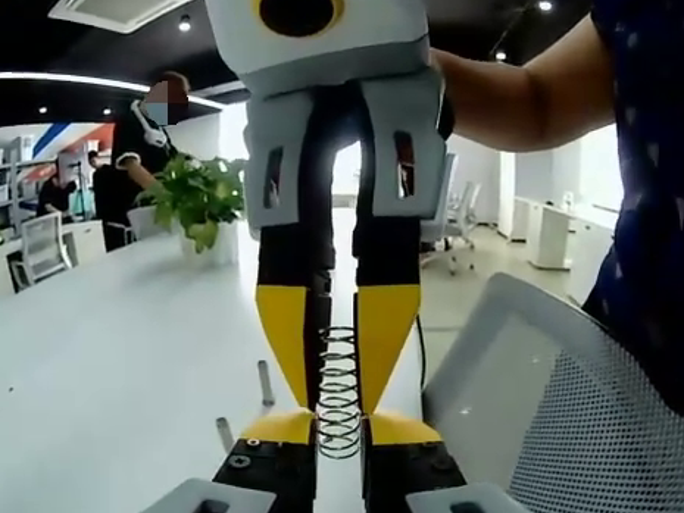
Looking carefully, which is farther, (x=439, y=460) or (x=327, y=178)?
(x=327, y=178)

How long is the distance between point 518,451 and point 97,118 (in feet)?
20.463

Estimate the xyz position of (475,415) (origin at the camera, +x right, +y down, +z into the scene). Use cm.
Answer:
(12.7, 15.0, 24.9)

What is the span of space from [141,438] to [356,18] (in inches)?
15.39

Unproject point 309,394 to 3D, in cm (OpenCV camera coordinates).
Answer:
(-1.2, 5.2, 10.9)

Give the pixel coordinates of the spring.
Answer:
[340, 378]

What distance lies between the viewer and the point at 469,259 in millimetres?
3916

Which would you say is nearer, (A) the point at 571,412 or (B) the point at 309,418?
(B) the point at 309,418

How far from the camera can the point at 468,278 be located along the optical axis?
10.587 feet

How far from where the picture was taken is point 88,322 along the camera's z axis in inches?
19.18

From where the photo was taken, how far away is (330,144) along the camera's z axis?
0.130 m

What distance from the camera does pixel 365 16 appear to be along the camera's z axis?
0.276 ft

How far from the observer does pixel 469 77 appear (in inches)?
8.84

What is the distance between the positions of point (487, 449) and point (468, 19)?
4484mm

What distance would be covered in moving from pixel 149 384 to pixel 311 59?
1.383 feet

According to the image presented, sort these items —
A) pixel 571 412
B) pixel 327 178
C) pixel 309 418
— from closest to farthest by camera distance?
pixel 309 418 < pixel 327 178 < pixel 571 412

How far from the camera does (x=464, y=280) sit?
125.74 inches

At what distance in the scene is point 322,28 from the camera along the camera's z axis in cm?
8.8
